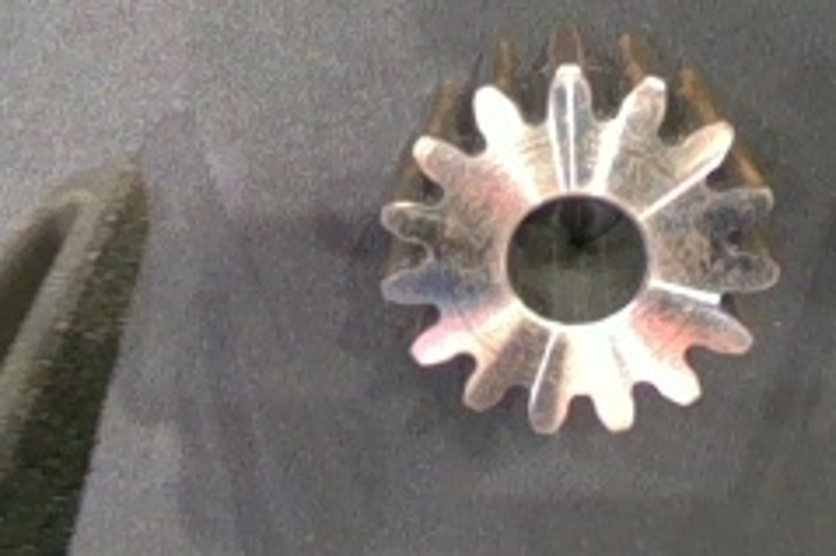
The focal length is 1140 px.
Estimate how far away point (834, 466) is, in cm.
15.8
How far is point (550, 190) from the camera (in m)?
0.11
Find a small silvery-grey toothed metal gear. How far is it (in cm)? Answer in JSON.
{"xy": [578, 169], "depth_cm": 11.1}
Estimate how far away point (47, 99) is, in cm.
14.7
